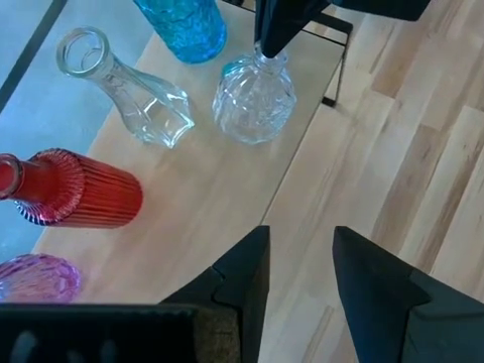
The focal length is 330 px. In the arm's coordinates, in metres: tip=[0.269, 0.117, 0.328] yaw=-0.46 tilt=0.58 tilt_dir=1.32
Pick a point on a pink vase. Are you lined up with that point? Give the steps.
Pink vase: pixel (37, 277)
Spot straight below the gripper: (318, 252)
Offset right in the picture ≈ -0.225 m
Offset up in the picture ≈ -0.022 m
Picture right, in the arm's axes = (cos(yaw), sin(yaw)) = (cos(-0.46), sin(-0.46)) = (0.896, -0.444)
Picture up, in the arm's axes = (-sin(yaw), cos(yaw)) = (0.444, 0.896)
Move = offset right * picture right + offset up * picture up = -0.225 * (0.896, -0.444) + (-0.022) * (0.444, 0.896) = (-0.211, 0.080) m
Target = tip + move = (0.269, 0.117) + (-0.211, 0.080) = (0.058, 0.197) m
Distance to move = sqrt((-0.211)^2 + 0.080^2) = 0.226 m
Lined up (within 0.02 m)? 0.226 >= 0.02, so no
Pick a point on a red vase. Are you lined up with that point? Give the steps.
Red vase: pixel (69, 191)
Spot straight below the gripper: (318, 252)
Offset right in the picture ≈ -0.174 m
Offset up in the picture ≈ 0.041 m
Picture right, in the arm's axes = (cos(yaw), sin(yaw)) = (cos(-0.46), sin(-0.46)) = (0.896, -0.444)
Picture up, in the arm's axes = (-sin(yaw), cos(yaw)) = (0.444, 0.896)
Move = offset right * picture right + offset up * picture up = -0.174 * (0.896, -0.444) + 0.041 * (0.444, 0.896) = (-0.138, 0.114) m
Target = tip + move = (0.269, 0.117) + (-0.138, 0.114) = (0.131, 0.231) m
Distance to move = sqrt((-0.138)^2 + 0.114^2) = 0.179 m
Lined up (within 0.02 m)? 0.179 >= 0.02, so no
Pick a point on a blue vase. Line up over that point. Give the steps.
Blue vase: pixel (188, 23)
Spot straight below the gripper: (318, 252)
Offset right in the picture ≈ -0.106 m
Offset up in the picture ≈ 0.193 m
Picture right, in the arm's axes = (cos(yaw), sin(yaw)) = (cos(-0.46), sin(-0.46)) = (0.896, -0.444)
Picture up, in the arm's axes = (-sin(yaw), cos(yaw)) = (0.444, 0.896)
Move = offset right * picture right + offset up * picture up = -0.106 * (0.896, -0.444) + 0.193 * (0.444, 0.896) = (-0.009, 0.220) m
Target = tip + move = (0.269, 0.117) + (-0.009, 0.220) = (0.260, 0.337) m
Distance to move = sqrt((-0.009)^2 + 0.220^2) = 0.220 m
Lined up already (within 0.02 m)? 0.220 >= 0.02, so no
